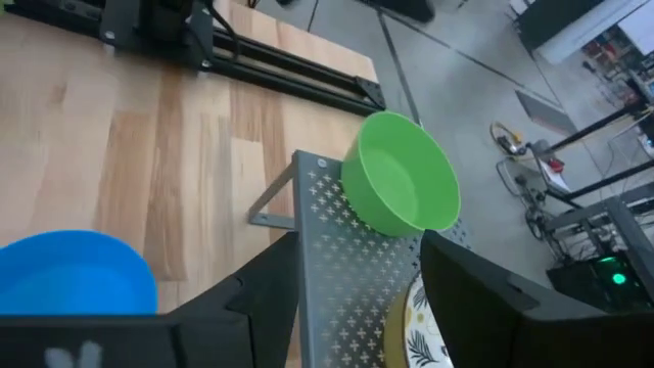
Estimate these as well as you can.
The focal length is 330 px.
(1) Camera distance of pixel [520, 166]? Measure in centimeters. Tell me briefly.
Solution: The distance between the lens and pixel [520, 166] is 284.0 cm.
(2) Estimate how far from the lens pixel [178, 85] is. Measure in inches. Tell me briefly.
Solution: In camera coordinates, pixel [178, 85] has a depth of 16.4 in.
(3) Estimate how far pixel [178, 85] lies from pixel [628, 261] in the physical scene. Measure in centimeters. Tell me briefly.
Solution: Measured in 3D, the distance from pixel [628, 261] to pixel [178, 85] is 267.2 cm.
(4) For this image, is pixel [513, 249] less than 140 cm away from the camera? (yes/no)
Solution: No
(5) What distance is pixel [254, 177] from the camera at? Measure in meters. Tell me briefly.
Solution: From the lens, pixel [254, 177] is about 0.419 m away.
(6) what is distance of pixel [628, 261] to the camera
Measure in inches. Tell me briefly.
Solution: In camera coordinates, pixel [628, 261] has a depth of 80.1 in.
